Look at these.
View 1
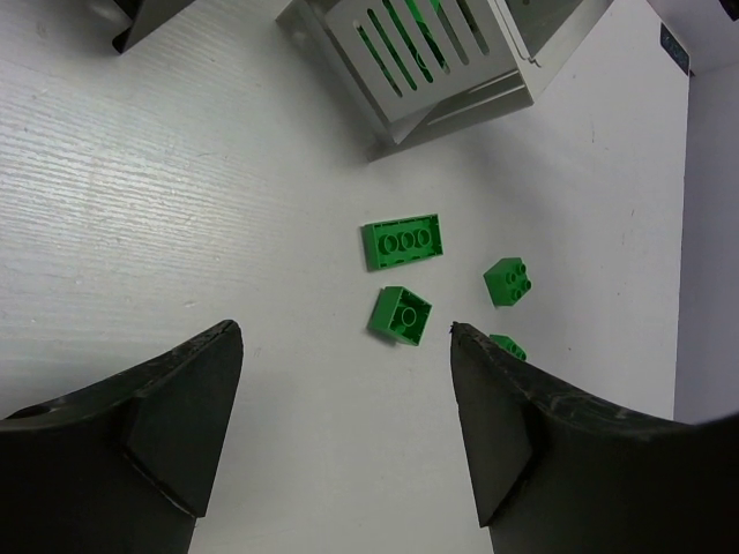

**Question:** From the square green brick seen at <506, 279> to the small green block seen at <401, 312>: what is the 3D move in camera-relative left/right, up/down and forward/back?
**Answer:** 0.095m left, 0.022m down, 0.072m back.

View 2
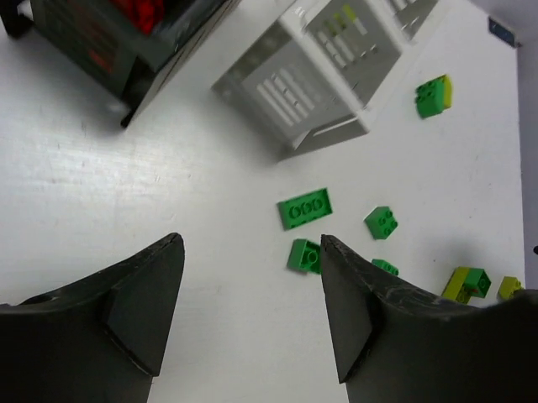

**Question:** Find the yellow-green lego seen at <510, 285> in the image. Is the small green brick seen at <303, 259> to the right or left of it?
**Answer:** Left.

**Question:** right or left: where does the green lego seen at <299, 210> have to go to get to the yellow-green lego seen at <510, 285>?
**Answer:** Right.

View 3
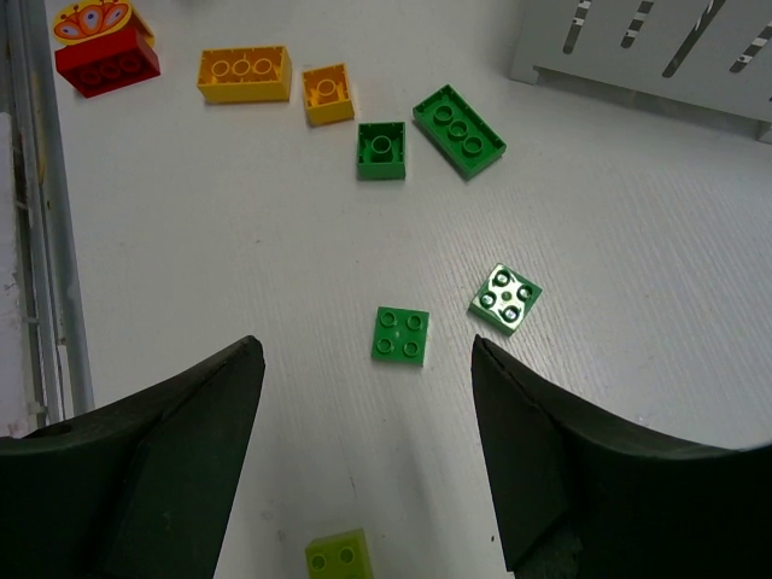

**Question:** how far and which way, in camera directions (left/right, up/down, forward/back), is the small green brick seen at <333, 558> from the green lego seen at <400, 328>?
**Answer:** 0.039m left, 0.128m down, 0.023m back.

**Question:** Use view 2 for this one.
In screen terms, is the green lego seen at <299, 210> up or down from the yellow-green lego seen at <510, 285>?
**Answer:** Up.

